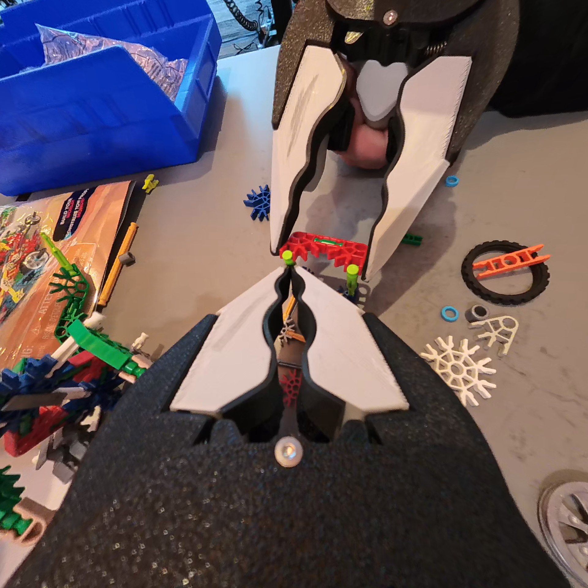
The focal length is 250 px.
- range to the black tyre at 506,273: 6.3 inches
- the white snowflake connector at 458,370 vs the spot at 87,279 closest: the white snowflake connector at 458,370
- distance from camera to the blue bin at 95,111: 8.5 inches
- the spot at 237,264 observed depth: 8.1 inches
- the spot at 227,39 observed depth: 81.9 inches
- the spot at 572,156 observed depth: 7.3 inches
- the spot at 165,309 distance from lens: 7.9 inches
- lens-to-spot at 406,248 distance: 7.1 inches
